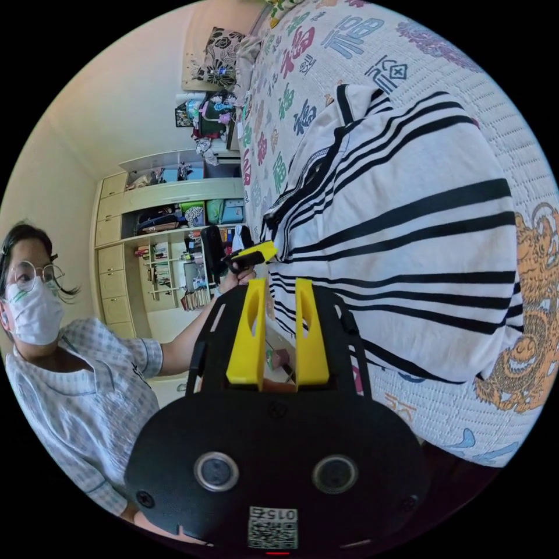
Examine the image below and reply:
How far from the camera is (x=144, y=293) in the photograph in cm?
244.9

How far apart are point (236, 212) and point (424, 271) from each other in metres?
2.784

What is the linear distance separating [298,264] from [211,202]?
256.9cm

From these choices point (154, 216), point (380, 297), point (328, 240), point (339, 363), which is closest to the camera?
point (339, 363)

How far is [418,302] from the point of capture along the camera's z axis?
0.123 meters

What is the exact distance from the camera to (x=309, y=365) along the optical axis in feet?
0.209

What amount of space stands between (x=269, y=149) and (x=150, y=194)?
275.8cm

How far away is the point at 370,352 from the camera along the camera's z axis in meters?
0.183

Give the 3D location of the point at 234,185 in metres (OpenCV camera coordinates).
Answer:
(-0.750, -1.614, 2.359)

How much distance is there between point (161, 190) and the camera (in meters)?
1.984

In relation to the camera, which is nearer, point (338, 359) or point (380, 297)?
point (338, 359)

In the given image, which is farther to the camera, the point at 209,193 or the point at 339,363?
the point at 209,193

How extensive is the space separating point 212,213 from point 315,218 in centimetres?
257.3

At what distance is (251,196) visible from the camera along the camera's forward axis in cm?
68.3

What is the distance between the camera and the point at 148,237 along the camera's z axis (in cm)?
205.3

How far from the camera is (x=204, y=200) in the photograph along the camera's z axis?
2220mm

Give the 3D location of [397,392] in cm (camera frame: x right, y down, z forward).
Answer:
(14.1, 12.9, 13.9)

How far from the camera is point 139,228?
6.679 ft

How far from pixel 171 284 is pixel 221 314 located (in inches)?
121.40

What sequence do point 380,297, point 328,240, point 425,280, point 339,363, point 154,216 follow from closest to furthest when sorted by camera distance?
point 339,363 < point 425,280 < point 380,297 < point 328,240 < point 154,216

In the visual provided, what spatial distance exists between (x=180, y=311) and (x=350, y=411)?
329.9 centimetres

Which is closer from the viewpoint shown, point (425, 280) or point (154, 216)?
point (425, 280)

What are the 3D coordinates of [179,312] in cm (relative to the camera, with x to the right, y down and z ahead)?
(-187.5, 53.4, 270.7)
